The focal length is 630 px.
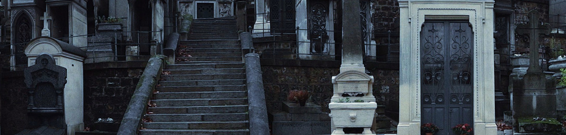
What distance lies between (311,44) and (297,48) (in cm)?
46

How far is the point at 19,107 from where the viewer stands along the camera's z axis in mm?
14610

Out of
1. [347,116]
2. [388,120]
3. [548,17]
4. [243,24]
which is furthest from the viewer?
[548,17]

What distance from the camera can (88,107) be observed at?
14040 mm

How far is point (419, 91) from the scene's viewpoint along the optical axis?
29.9 feet

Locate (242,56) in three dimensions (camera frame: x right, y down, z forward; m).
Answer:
(-0.97, -0.26, 14.77)

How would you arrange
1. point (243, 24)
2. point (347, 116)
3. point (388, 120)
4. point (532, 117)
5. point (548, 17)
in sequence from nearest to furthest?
point (347, 116) < point (532, 117) < point (388, 120) < point (243, 24) < point (548, 17)

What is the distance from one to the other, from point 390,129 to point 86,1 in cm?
1115

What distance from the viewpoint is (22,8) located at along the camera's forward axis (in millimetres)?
18458

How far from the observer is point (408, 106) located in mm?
9075

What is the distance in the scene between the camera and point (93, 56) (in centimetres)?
1500

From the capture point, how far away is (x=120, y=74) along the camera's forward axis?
14095 millimetres

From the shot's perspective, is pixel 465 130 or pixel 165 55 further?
pixel 165 55

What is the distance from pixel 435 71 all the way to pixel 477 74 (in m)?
0.54

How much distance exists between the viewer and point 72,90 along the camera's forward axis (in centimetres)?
1271

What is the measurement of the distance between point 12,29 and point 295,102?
35.5 feet

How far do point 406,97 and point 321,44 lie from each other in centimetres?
825

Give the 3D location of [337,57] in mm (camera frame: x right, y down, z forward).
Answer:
(1394, -249, 17112)

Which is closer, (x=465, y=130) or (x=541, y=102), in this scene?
(x=465, y=130)

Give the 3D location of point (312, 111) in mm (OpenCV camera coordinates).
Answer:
(530, 834, 12216)

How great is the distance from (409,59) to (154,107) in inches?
181

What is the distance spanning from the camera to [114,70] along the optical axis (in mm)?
14067

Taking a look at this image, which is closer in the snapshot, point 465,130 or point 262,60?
point 465,130
